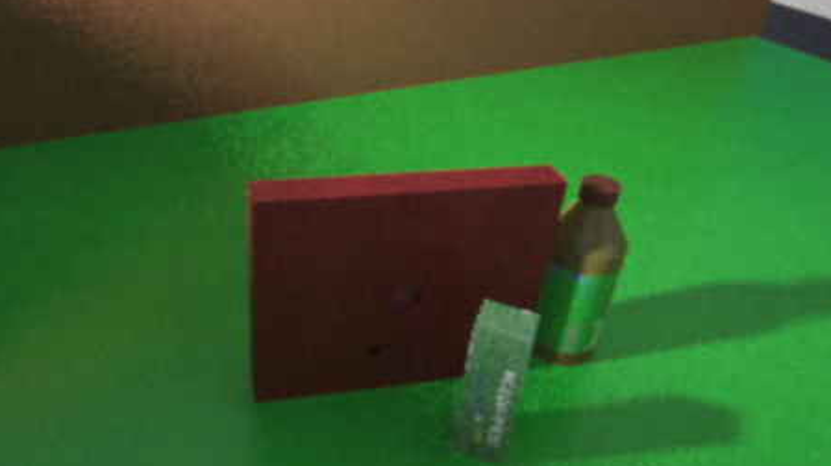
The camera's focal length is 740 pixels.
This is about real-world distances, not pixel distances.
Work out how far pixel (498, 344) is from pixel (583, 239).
0.137 meters

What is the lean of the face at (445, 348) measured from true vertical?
0°

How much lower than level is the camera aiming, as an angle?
32°

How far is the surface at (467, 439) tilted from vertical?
0°

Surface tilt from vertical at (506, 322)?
89°

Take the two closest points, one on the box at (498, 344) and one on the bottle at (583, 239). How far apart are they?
0.096 meters

